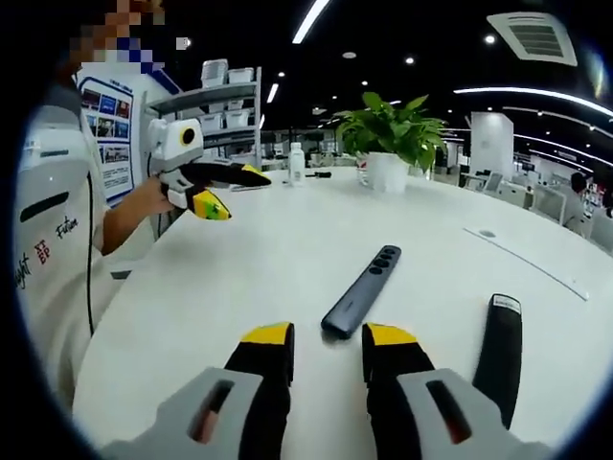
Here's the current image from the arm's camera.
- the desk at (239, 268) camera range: 220 mm
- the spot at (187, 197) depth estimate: 194 mm
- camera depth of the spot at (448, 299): 158 mm
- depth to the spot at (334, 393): 90 mm
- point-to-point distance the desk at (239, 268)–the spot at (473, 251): 325 mm
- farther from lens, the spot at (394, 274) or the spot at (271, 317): the spot at (394, 274)
